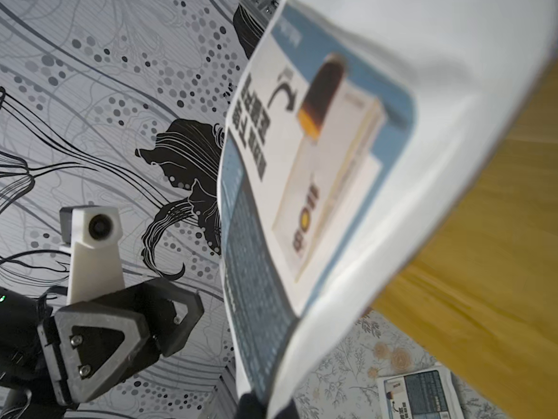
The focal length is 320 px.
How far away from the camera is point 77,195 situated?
625 mm

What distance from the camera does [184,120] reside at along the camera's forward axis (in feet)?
2.32

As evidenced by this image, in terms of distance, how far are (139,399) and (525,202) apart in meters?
0.88

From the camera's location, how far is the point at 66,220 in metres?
0.27

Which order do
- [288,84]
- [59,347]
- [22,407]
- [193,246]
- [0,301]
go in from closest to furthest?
[288,84], [59,347], [0,301], [22,407], [193,246]

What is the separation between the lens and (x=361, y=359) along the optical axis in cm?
59.1

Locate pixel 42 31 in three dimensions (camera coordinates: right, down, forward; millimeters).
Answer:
(-419, -293, 560)

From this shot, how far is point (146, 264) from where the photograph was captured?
71.7 centimetres

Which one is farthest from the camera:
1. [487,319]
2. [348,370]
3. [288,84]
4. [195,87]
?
[195,87]

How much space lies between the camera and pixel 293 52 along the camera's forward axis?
0.08 metres

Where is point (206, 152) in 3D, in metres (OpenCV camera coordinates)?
(-0.171, -0.122, 0.744)

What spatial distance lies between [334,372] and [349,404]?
6.2 centimetres

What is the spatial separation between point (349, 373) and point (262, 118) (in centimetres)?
60.6

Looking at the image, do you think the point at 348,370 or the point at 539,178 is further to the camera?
the point at 348,370

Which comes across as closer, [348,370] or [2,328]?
[2,328]

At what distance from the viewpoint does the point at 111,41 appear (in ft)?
2.02

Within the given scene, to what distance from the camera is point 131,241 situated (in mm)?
691

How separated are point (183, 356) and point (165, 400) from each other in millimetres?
119

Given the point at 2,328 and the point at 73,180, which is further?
the point at 73,180

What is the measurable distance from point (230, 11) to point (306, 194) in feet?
2.54

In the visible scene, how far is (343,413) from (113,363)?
1.586 ft

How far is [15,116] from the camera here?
1.828 feet

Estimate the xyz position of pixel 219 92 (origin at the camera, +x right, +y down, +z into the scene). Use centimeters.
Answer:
(-13.7, -24.8, 73.7)
